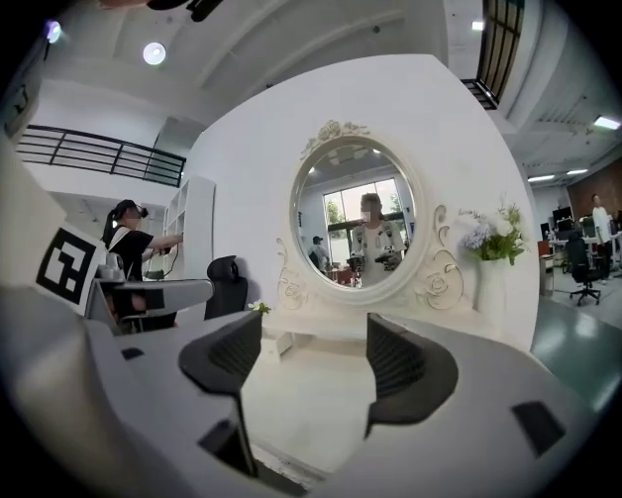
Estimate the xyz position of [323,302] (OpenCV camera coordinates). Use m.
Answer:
(0.045, 0.195, 0.527)

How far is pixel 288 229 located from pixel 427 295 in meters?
0.54

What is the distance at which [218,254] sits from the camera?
1111 mm

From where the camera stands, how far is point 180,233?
1.14 m

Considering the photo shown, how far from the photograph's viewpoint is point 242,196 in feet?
3.03

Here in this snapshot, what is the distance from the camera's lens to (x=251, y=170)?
866 millimetres

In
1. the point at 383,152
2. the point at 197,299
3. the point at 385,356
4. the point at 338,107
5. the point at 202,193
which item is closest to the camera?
the point at 385,356

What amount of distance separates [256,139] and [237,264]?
2.911 feet

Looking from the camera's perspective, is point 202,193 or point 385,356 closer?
point 385,356

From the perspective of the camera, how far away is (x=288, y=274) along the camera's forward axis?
0.60m

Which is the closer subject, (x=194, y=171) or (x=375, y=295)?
(x=375, y=295)

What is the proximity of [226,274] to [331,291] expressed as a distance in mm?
681

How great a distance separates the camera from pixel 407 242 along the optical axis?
423 mm

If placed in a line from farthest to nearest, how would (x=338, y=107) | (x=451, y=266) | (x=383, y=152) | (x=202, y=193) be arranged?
(x=202, y=193)
(x=338, y=107)
(x=383, y=152)
(x=451, y=266)

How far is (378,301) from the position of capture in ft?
1.41

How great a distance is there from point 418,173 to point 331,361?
0.62m

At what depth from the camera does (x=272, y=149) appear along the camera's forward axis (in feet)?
2.46

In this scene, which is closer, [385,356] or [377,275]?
[385,356]

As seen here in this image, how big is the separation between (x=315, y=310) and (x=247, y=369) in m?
0.51

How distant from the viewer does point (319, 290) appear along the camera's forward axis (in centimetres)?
52.5

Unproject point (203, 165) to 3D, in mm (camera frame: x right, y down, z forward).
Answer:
(-1436, -1090, 1570)

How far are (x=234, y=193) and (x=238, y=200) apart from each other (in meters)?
0.10

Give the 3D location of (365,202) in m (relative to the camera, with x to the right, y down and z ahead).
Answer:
(0.196, -0.166, 0.499)
